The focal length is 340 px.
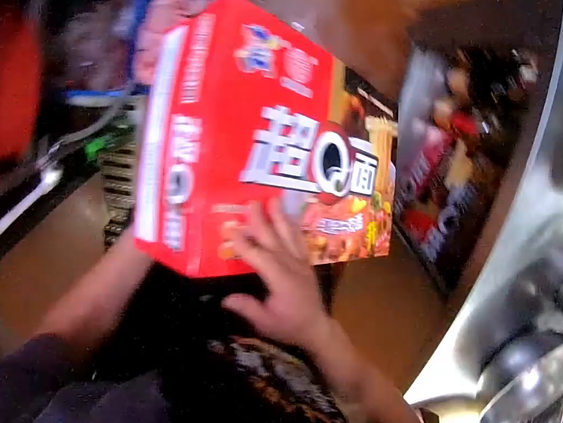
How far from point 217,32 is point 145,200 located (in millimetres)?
202

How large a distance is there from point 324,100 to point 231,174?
18.1cm

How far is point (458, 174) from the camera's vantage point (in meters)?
0.89

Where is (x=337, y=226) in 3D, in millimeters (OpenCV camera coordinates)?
(80, 22, 479)

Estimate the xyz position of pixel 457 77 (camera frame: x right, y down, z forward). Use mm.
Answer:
(500, -383, 825)

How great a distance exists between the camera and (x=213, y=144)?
1.041 ft

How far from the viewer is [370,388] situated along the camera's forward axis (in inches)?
14.73

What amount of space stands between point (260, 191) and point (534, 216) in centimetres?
46.0

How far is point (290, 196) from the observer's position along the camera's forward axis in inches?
15.49

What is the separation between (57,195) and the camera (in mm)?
913

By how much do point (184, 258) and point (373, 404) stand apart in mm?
288

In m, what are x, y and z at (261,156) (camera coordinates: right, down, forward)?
(-0.021, -0.057, 0.355)

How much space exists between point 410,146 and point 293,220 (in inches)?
28.63

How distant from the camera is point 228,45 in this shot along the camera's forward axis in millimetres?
317

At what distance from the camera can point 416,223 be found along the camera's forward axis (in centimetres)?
96.7

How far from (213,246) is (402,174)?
832 millimetres

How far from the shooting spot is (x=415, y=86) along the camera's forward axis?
3.046 feet

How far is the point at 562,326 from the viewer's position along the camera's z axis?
54.2 centimetres
